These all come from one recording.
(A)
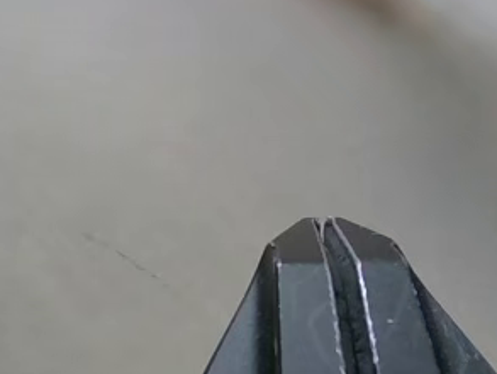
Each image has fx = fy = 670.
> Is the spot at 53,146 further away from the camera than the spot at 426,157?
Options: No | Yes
No
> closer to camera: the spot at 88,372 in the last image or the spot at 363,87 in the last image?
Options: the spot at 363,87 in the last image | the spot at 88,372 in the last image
the spot at 88,372 in the last image
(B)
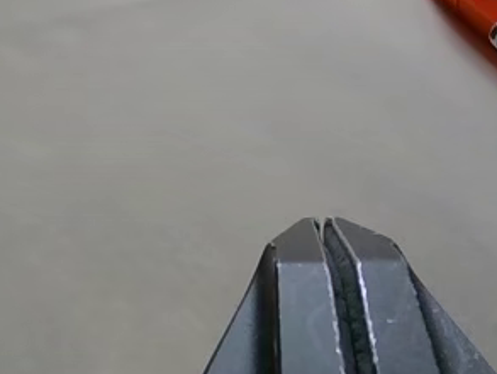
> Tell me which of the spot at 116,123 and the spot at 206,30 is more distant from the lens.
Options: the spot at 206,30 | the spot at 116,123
the spot at 206,30
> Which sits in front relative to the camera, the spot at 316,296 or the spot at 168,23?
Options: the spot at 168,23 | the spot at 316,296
the spot at 316,296
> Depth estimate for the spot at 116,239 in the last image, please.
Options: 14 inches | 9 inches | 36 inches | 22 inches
9 inches
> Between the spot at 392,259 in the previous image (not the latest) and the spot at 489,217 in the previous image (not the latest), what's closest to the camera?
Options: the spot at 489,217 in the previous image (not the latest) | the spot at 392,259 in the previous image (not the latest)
the spot at 392,259 in the previous image (not the latest)
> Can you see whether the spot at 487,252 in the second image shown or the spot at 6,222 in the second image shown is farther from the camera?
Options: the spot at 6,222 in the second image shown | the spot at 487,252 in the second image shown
the spot at 487,252 in the second image shown
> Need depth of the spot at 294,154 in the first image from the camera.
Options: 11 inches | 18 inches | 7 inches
11 inches
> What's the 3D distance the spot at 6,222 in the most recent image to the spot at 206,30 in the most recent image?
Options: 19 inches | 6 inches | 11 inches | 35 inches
6 inches
